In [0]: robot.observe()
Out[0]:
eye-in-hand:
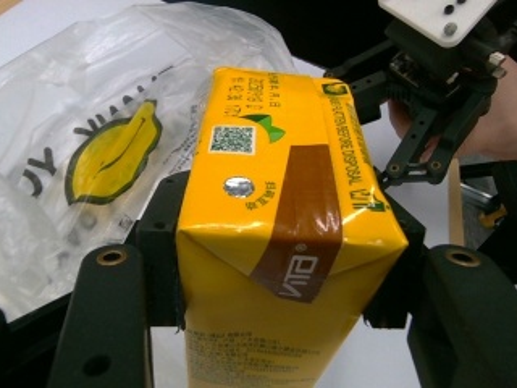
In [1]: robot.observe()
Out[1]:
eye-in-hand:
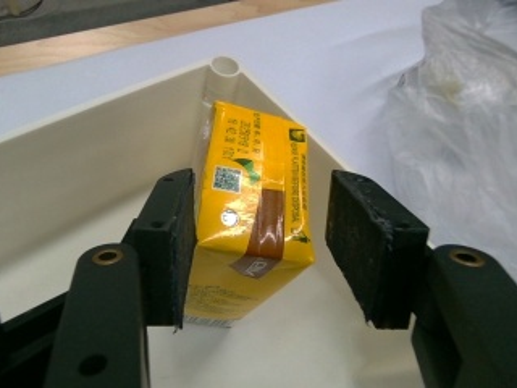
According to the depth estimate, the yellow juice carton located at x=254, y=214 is 4.8 inches from the camera.
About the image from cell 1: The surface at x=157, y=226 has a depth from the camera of 3.0 inches.
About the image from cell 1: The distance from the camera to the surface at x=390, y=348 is 7.9 inches.
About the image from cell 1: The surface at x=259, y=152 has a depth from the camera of 5.3 inches.
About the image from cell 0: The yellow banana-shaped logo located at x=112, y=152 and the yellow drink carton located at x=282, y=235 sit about 9.2 inches from each other.
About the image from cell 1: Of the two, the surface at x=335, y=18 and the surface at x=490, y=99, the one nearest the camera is the surface at x=490, y=99.
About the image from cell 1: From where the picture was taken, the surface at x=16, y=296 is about 7.0 inches away.
